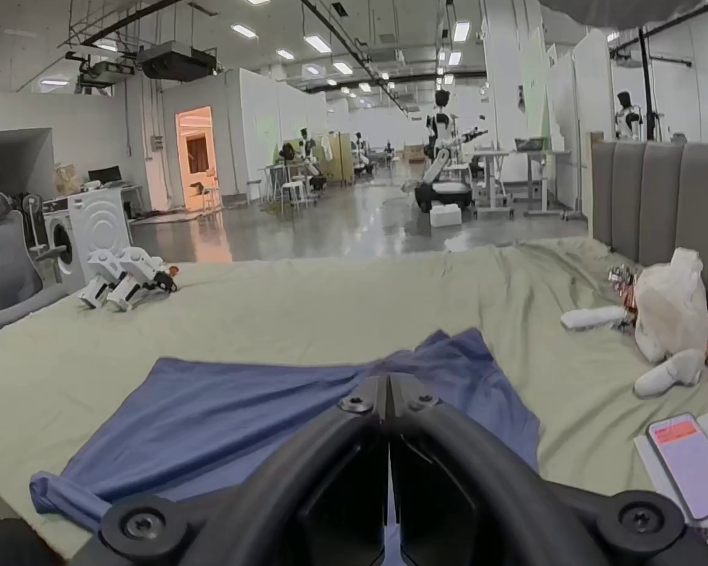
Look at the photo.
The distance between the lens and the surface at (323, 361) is sixty-four centimetres.
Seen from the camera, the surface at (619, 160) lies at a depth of seventy-eight centimetres.
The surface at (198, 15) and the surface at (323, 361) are eight hundred forty-nine centimetres apart.
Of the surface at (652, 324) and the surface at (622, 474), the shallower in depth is the surface at (622, 474).
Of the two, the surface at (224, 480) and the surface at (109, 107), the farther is the surface at (109, 107).
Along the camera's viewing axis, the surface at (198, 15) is five hundred seventy-one centimetres out.
